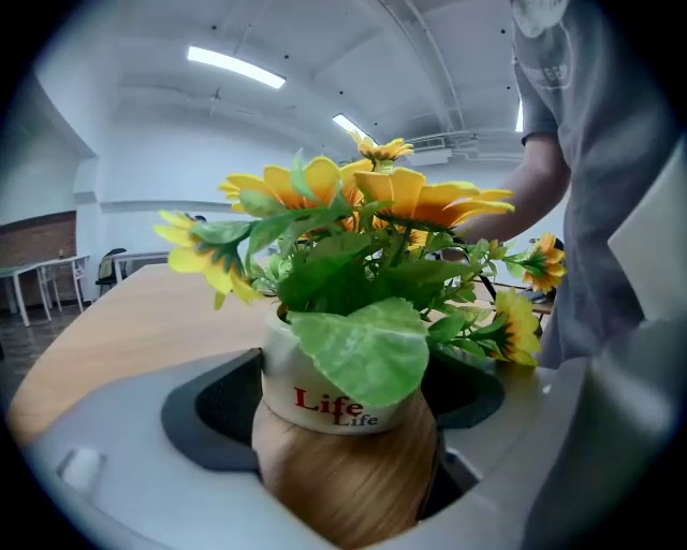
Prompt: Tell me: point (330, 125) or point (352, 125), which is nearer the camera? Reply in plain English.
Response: Point (352, 125) sits closer.

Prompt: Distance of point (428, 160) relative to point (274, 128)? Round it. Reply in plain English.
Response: About 3.3 meters, straight-line.

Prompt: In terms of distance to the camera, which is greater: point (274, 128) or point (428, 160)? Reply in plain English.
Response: Farther: point (428, 160)

